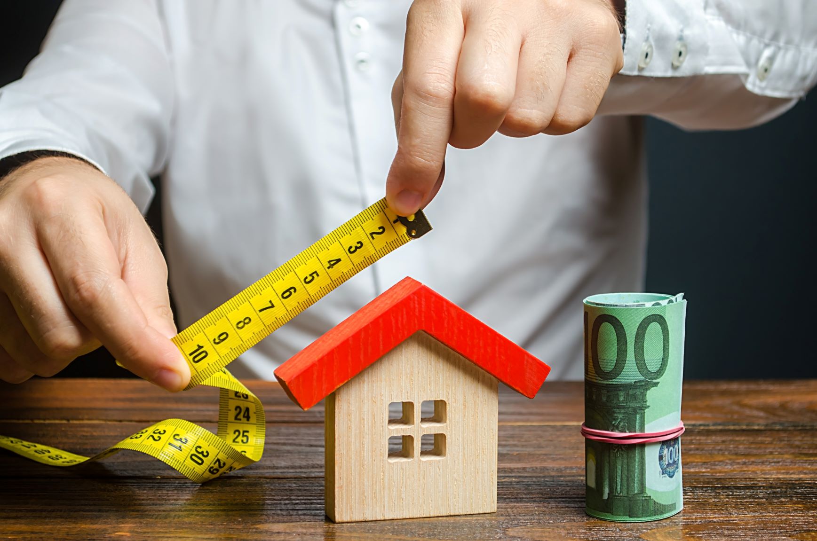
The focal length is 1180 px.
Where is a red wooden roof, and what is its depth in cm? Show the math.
Pixel: (393, 331)
Edge pixels: (275, 371), (547, 365)
Size in pixels = sqrt((547 - 275)^2 + (371 - 365)^2) = 272 px
Actual size ≈ 9.7 cm
Depth = focal length * actual size / size in pixels = 1180 * 9.7 / 272 = 42.1 cm
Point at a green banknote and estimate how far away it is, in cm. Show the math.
Pixel: (633, 402)
Edge pixels: (633, 293), (633, 521)
Size in pixels = 521 - 293 = 228 px
Actual size ≈ 8.2 cm
Depth = focal length * actual size / size in pixels = 1180 * 8.2 / 228 = 42.4 cm
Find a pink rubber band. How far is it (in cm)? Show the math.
Pixel: (631, 435)
Edge pixels: (582, 435), (683, 432)
Size in pixels = sqrt((683 - 582)^2 + (435 - 432)^2) = 101 px
Actual size ≈ 3.6 cm
Depth = focal length * actual size / size in pixels = 1180 * 3.6 / 101 = 42.1 cm
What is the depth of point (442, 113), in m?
0.430
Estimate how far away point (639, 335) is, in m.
0.418
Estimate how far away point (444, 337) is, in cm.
42.4
